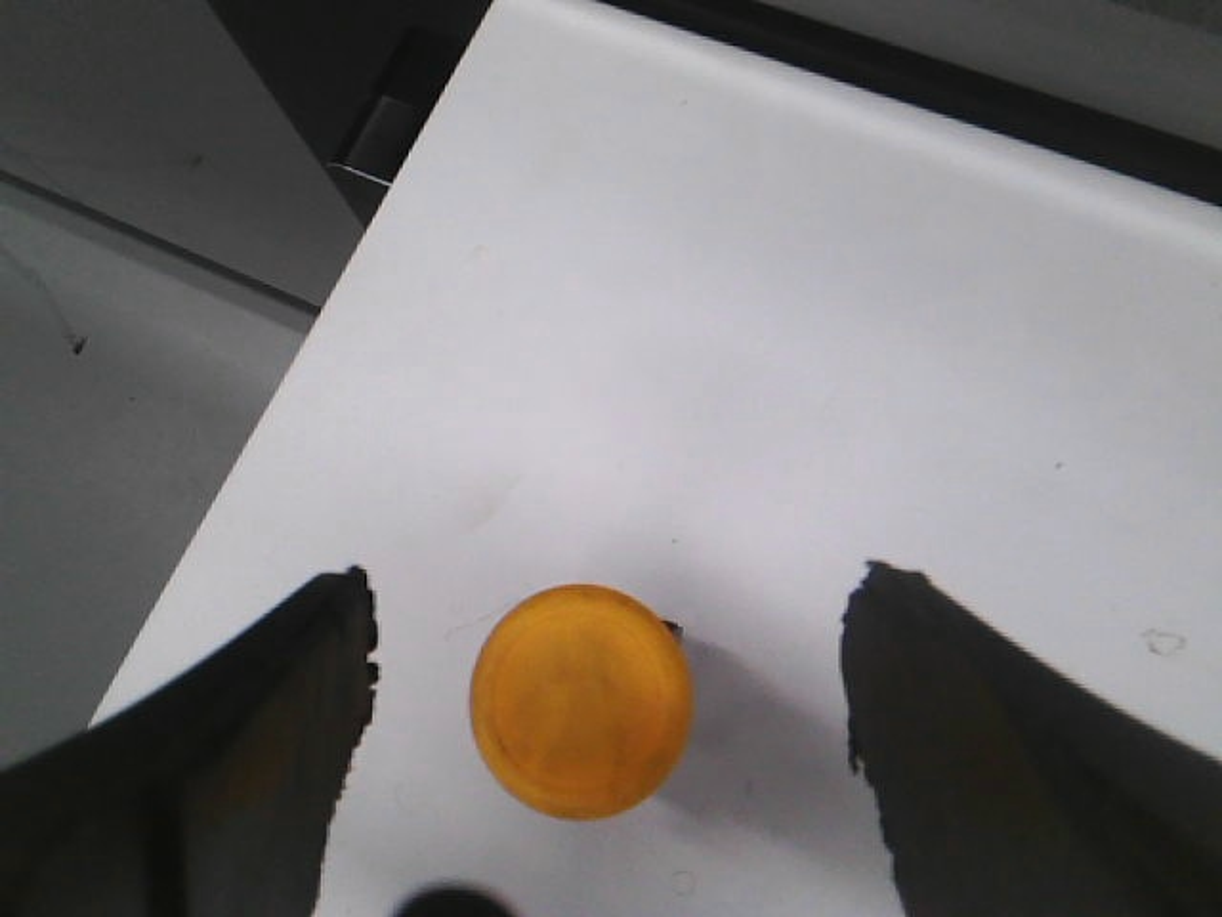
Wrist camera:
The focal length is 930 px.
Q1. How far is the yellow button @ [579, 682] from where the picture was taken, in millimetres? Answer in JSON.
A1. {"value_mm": 162}

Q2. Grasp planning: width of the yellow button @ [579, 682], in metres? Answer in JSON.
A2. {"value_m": 0.038}

